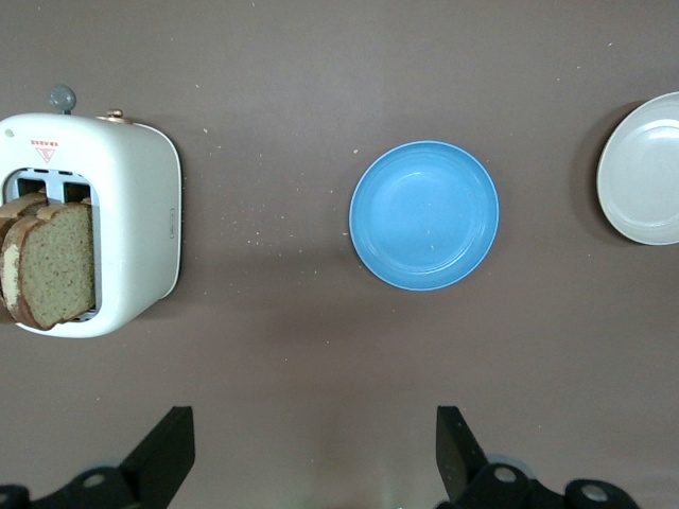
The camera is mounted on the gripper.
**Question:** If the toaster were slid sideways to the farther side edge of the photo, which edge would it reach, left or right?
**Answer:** Right

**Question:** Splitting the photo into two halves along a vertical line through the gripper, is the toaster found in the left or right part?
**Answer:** Left

